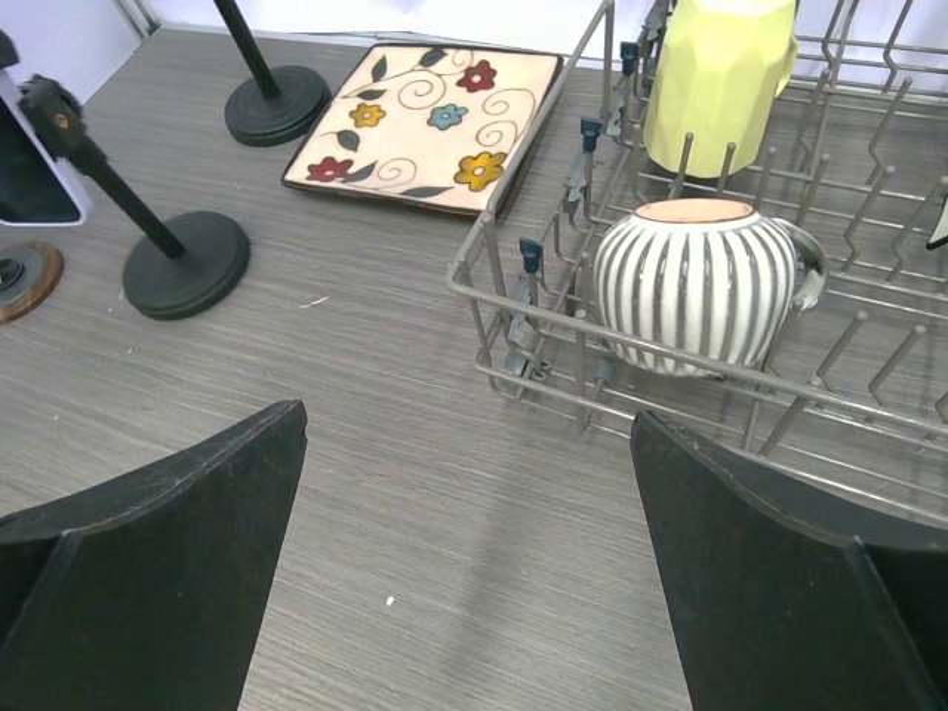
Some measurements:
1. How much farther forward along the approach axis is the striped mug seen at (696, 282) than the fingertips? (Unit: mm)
116
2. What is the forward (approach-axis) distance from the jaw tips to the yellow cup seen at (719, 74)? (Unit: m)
0.278
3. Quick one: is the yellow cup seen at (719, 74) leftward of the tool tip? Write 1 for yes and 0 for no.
0
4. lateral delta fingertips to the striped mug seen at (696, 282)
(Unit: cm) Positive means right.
10.4
